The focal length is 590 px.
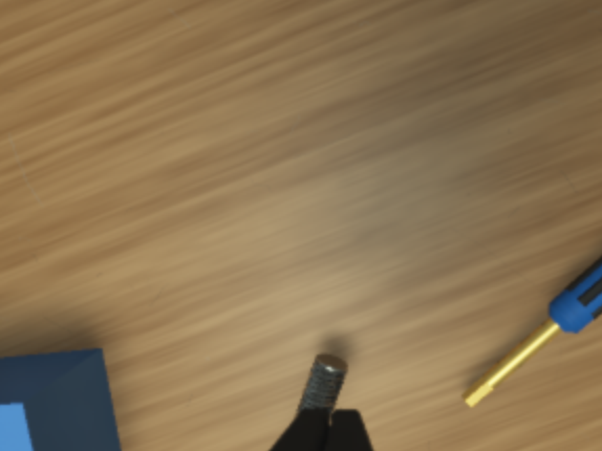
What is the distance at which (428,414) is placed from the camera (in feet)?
0.66

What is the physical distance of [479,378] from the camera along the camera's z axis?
0.643ft

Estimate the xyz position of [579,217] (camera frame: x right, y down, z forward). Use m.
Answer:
(0.093, -0.003, 0.184)

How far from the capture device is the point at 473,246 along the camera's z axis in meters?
0.19

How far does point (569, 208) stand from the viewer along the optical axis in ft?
0.60

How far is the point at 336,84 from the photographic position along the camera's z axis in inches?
7.52

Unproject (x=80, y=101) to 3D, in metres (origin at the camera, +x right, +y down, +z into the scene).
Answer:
(-0.070, -0.040, 0.204)

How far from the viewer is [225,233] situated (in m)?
0.20

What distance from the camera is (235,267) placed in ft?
0.67

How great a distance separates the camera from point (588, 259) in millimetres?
185

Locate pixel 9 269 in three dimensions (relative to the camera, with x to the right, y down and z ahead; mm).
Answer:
(-97, 16, 215)

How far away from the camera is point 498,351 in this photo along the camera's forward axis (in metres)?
0.19
